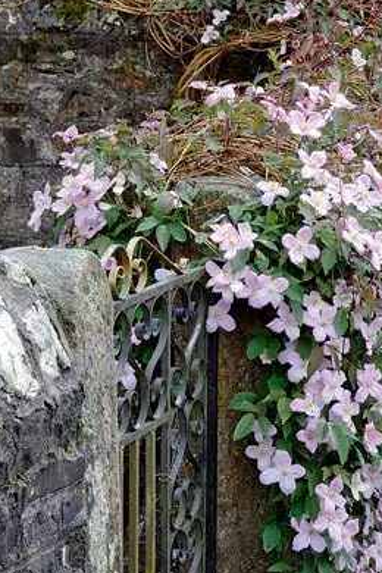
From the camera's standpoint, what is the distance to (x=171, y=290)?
3.16m

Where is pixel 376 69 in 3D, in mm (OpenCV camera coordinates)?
(622, -724, 4708)

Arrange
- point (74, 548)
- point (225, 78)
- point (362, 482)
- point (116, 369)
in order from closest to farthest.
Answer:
point (74, 548), point (116, 369), point (362, 482), point (225, 78)

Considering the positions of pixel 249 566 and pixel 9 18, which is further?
pixel 9 18

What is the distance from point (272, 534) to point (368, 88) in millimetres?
1777

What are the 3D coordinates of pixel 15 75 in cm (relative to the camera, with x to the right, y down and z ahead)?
(-83, -100, 667)

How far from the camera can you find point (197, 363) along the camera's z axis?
11.1 ft

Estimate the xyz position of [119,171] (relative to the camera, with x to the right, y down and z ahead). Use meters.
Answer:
(-0.17, -0.28, 3.43)

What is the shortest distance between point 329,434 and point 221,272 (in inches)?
18.5

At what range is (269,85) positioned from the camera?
4442mm

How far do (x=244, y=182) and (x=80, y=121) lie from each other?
10.6ft

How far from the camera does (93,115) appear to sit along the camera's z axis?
6.59 m

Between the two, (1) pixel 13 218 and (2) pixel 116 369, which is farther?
(1) pixel 13 218

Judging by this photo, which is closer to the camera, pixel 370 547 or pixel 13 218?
pixel 370 547

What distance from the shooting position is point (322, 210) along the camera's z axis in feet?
10.8

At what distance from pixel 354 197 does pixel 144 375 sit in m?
0.74

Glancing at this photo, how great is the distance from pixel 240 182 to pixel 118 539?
3.90 ft

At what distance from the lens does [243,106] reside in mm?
4032

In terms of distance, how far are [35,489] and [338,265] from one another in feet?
4.58

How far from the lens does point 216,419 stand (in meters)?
3.46

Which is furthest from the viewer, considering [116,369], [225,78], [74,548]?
[225,78]

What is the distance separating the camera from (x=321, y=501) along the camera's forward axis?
3363 millimetres

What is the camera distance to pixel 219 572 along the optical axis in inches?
137
